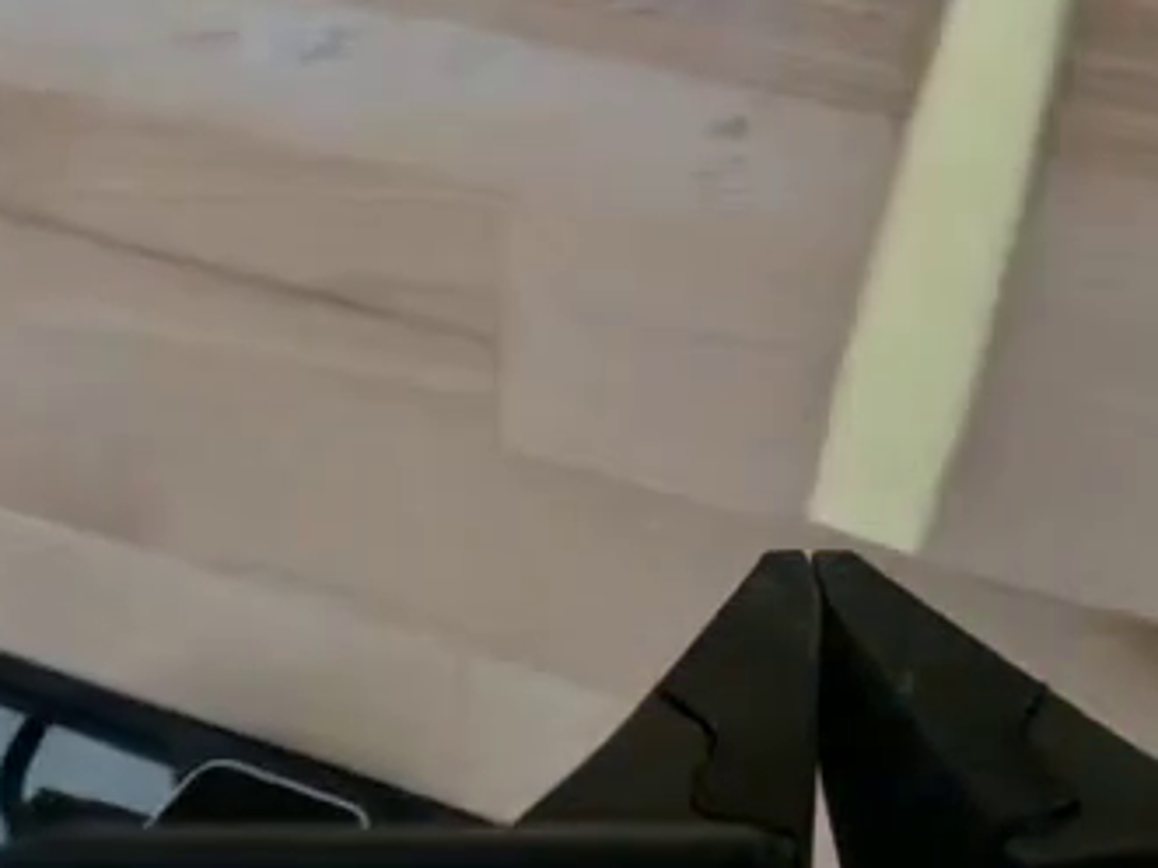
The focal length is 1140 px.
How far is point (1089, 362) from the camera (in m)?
0.171
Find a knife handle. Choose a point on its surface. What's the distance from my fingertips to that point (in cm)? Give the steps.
Where the fingertips would meet: at (806, 591), depth ≈ 10.9 cm
Knife handle: at (974, 152), depth ≈ 15.5 cm
Forward = object depth - fingertip depth = 15.5 - 10.9 = 4.6 cm
Right of the fingertips ≈ 2.8 cm
Down from the fingertips ≈ -5.2 cm
Straight-line distance = sqrt(forward^2 + right^2 + down^2) = sqrt(4.6^2 + 2.8^2 + (-5.2)^2) = 7.5 cm
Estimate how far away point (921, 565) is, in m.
0.197
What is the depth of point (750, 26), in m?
0.164
